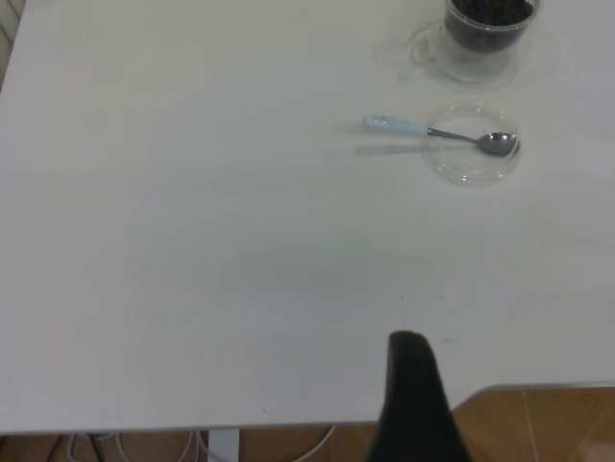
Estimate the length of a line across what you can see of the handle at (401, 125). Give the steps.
Physical size ≈ 6.2 cm
Endpoints: (363, 120), (428, 129)
Apparent size = sqrt((428 - 363)^2 + (129 - 120)^2) = 66 px
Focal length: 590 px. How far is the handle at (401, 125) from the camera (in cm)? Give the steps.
Distance from the camera = focal length * physical size / apparent size = 590 * 6.2 / 66 = 55.4 cm
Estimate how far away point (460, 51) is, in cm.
56.4
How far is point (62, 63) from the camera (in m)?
0.60
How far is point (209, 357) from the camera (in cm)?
47.0
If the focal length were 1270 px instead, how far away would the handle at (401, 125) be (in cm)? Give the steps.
Distance from the camera = focal length * physical size / apparent size = 1270 * 6.2 / 66 = 119.3 cm
